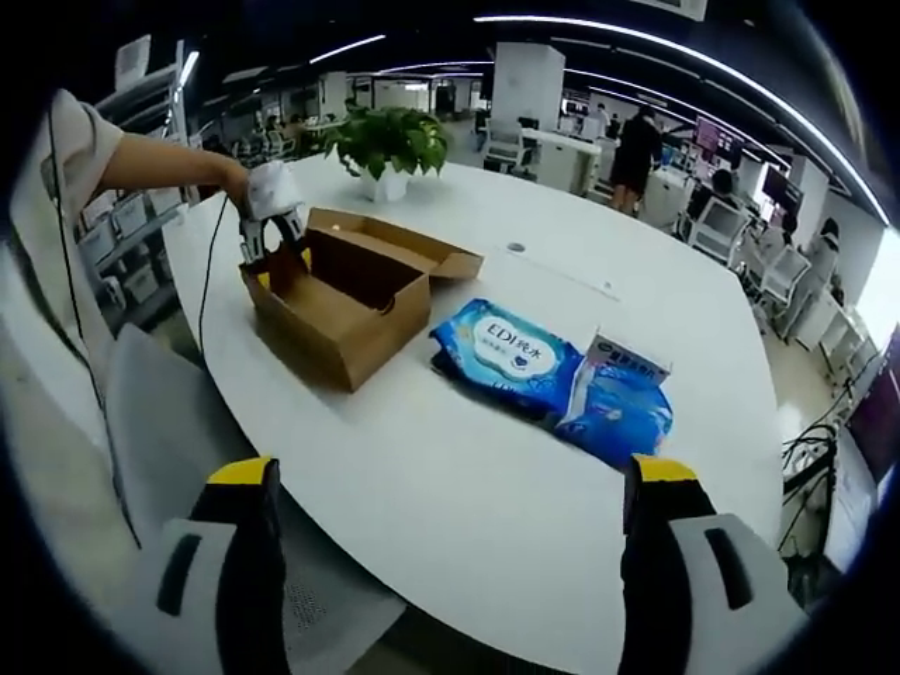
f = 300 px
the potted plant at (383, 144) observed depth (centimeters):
65
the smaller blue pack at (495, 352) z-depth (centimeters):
35
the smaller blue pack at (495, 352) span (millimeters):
174
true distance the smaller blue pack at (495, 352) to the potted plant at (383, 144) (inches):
25
